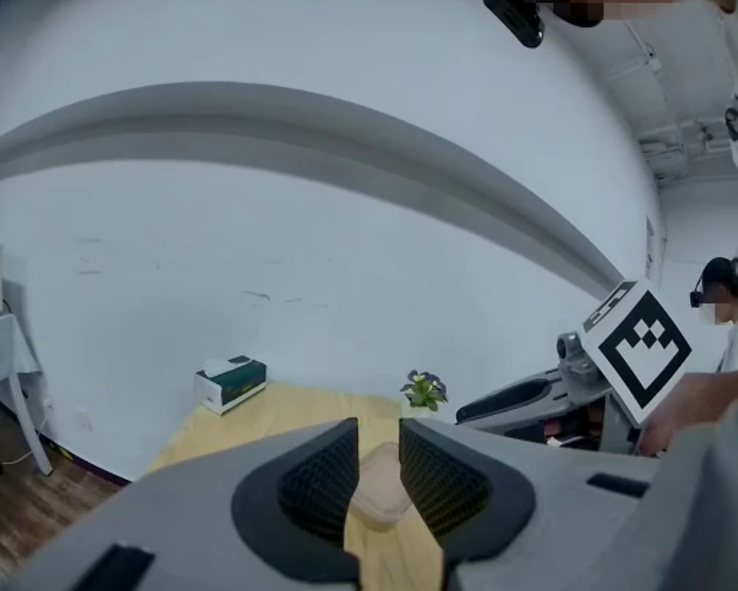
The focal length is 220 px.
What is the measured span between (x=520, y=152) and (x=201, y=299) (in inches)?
41.69

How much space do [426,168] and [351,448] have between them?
76.6 centimetres

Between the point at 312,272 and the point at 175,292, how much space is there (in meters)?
0.40

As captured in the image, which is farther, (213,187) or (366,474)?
(213,187)

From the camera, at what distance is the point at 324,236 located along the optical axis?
0.59m

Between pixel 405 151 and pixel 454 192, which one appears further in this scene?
pixel 454 192

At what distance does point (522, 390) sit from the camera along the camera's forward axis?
0.560ft

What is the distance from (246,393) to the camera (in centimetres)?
44.8

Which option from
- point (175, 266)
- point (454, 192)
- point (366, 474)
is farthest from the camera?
point (454, 192)

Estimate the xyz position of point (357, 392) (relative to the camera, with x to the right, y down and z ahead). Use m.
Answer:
(-0.038, 0.307, 0.650)

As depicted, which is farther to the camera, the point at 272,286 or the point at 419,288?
the point at 419,288

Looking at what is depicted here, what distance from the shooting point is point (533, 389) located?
0.529ft

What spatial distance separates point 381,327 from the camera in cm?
65.6

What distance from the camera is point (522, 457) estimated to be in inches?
1.87

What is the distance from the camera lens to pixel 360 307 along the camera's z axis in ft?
2.09

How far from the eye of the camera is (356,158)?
1.948ft

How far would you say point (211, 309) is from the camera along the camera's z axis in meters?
0.53

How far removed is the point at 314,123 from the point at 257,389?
0.72 m

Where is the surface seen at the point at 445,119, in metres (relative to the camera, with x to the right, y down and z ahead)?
(0.197, -0.473, 0.480)

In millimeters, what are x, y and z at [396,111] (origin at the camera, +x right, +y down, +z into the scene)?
(62, -449, 448)

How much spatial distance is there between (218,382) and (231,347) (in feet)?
0.63

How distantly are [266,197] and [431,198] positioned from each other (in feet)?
1.61

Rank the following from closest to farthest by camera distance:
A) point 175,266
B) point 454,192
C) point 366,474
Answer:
point 366,474, point 175,266, point 454,192
